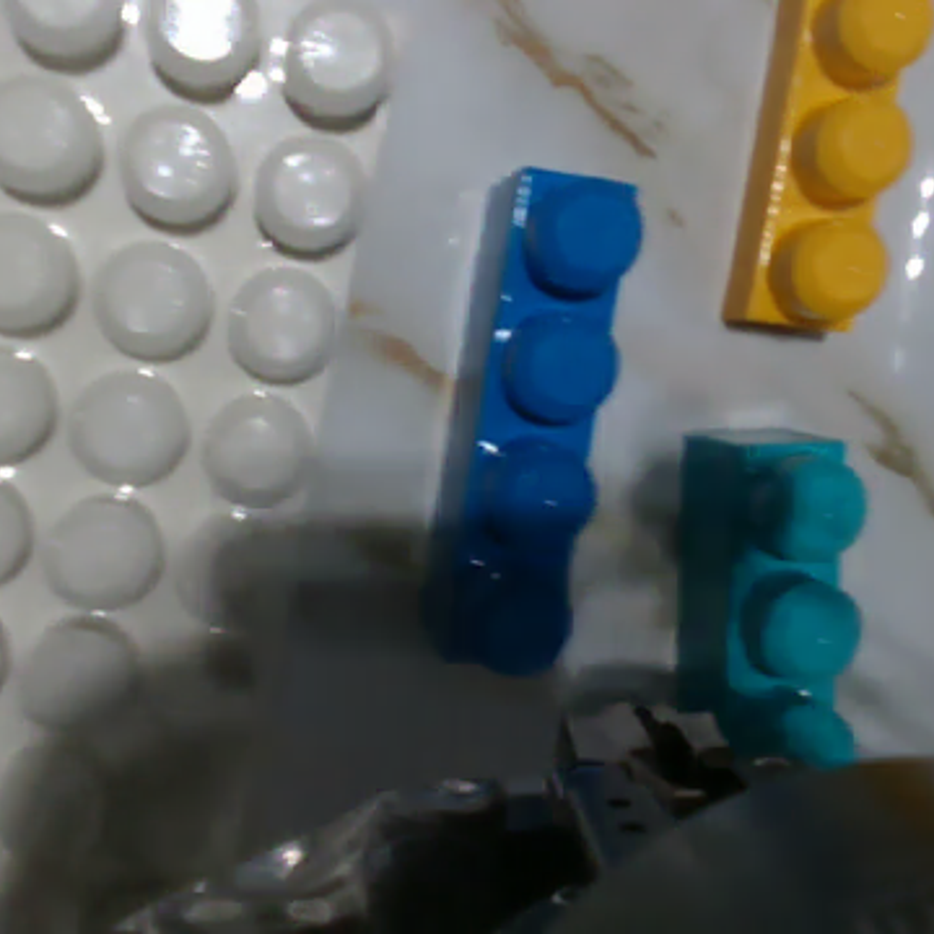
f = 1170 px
what length is the blue brick at (564, 221)
Round it.
Answer: 0.12 m
